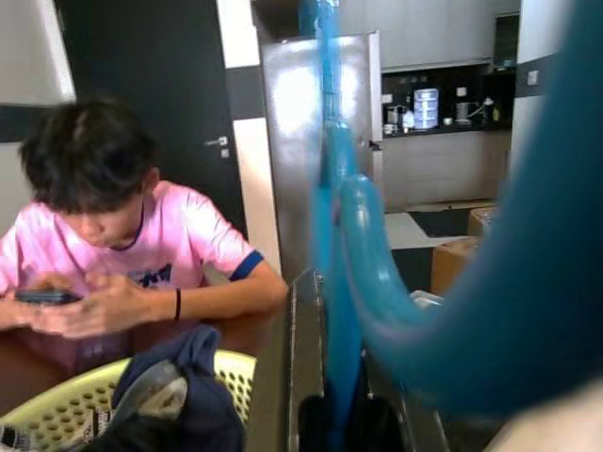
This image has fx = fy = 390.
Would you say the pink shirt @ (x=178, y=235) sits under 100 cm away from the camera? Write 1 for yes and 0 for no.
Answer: 1
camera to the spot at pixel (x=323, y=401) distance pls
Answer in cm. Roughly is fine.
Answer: about 7 cm
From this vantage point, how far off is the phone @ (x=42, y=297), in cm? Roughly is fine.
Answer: about 51 cm
